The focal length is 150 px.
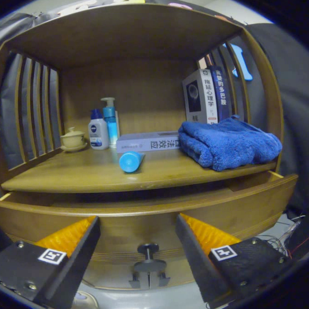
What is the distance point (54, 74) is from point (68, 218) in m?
0.572

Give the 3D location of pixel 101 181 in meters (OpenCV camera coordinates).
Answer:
(-0.075, 0.043, 0.200)

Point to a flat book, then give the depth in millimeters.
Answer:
[146, 141], 369 millimeters

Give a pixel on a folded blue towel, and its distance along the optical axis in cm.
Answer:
[228, 144], 20.1 cm

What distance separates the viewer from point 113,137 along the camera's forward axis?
1.472 ft

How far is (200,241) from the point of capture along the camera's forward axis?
0.294 feet

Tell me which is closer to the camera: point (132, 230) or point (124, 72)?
point (132, 230)

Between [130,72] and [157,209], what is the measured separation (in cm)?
53.0

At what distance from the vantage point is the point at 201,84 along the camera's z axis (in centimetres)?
34.8

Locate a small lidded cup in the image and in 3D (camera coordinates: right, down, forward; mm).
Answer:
(73, 139), at (-243, -57, 406)

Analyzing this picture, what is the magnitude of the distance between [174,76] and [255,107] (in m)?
0.521

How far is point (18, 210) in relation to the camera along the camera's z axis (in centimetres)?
11.5

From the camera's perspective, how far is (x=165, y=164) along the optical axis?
0.260 m

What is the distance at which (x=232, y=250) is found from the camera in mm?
63

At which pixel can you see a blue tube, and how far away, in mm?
[131,161], 223 mm

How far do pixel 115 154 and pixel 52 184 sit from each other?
18.7 centimetres

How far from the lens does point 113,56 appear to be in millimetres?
401

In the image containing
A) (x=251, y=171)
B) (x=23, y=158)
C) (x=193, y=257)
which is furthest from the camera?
(x=23, y=158)

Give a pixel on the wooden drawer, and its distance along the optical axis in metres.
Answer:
[139,212], 0.137 metres

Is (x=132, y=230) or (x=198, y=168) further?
(x=198, y=168)

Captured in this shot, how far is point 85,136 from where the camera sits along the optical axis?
0.501 meters

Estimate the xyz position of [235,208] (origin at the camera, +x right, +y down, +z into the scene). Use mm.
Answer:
(102, 74, 153)
